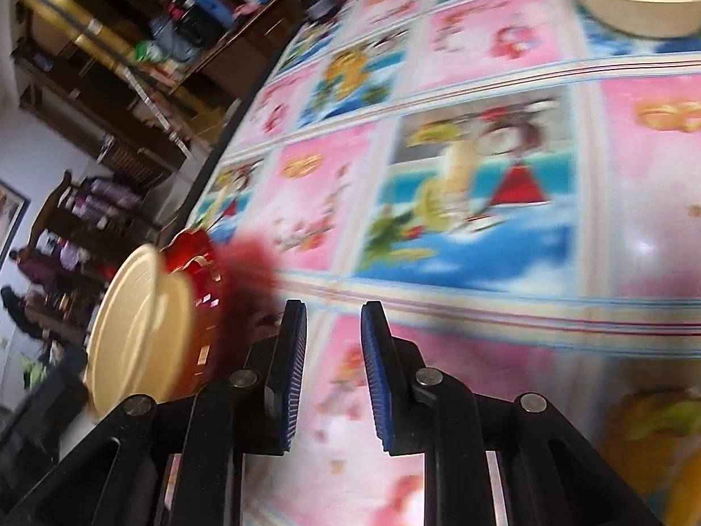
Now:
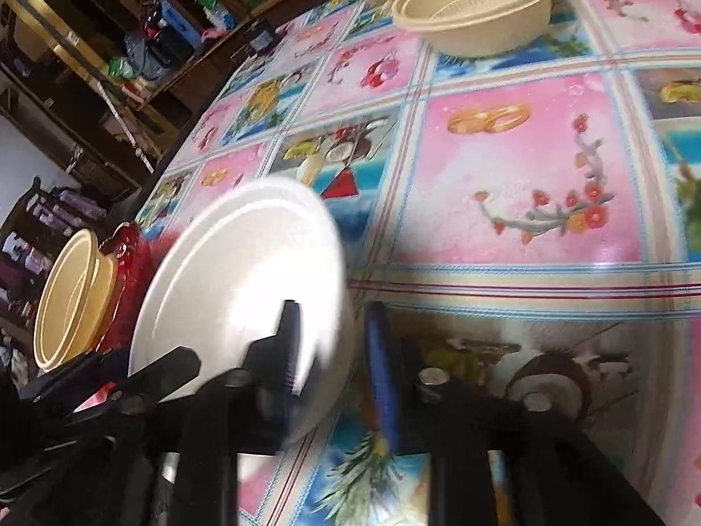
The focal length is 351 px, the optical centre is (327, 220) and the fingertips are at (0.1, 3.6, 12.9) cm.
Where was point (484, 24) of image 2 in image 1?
[679, 3]
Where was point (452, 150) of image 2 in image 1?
[650, 149]
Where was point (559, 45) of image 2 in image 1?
out of view
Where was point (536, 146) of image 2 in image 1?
out of view
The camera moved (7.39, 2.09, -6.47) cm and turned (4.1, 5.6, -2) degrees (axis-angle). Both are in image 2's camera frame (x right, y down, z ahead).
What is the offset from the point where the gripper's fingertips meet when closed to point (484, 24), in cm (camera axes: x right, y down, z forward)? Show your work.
Same point in image 1: (679, 3)
Lens distortion: too large to triangulate
Depth ≈ 18.1 cm
Right of the camera ≈ 10.0 cm
Down from the camera ≈ -12.4 cm
Offset = (right, down, depth) - fingertips = (10.0, -12.4, 18.1) - (0.1, 3.6, 12.9) = (9.9, -16.0, 5.2) cm
Between the fingers? no
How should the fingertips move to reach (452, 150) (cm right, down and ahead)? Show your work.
Same point in image 1: (650, 149)
Lens distortion: too large to triangulate
Depth ≈ 19.5 cm
Right of the camera ≈ 7.3 cm
Down from the camera ≈ -4.1 cm
Offset = (right, down, depth) - fingertips = (7.3, -4.1, 19.5) - (0.1, 3.6, 12.9) = (7.2, -7.7, 6.6) cm
Between the fingers? no
